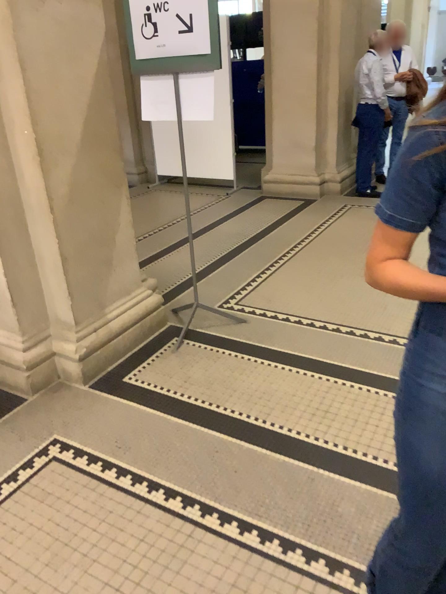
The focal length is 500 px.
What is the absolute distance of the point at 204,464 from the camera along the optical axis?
199 cm

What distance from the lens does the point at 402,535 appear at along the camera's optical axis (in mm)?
1081

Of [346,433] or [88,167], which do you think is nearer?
[346,433]

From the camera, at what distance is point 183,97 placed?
2510 millimetres

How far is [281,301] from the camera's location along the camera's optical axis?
10.8 ft

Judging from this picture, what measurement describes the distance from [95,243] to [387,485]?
5.76 feet

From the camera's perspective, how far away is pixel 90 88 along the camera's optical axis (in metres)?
2.35

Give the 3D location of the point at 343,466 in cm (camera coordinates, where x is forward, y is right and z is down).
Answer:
(193, 46, 66)

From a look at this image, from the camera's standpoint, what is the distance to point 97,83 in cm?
238

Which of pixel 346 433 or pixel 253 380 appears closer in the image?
pixel 346 433

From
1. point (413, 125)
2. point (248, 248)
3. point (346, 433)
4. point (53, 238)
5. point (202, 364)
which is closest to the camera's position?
point (413, 125)

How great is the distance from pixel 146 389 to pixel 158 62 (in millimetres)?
1617

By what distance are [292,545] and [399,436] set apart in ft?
2.69

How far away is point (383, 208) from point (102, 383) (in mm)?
1982

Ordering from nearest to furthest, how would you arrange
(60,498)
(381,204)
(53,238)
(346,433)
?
(381,204) → (60,498) → (346,433) → (53,238)

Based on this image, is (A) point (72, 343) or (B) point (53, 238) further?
(A) point (72, 343)

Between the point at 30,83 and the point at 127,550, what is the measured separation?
6.06ft

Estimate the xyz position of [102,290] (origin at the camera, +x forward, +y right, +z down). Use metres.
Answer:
(2.67, -0.65, -0.03)

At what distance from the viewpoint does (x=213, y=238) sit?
14.8ft

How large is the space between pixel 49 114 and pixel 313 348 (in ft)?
5.78

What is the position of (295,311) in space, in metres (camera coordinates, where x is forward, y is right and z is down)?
(3.15, 0.45, 0.10)

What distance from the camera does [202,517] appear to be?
1.75 metres

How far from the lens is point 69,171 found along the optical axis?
91.6 inches
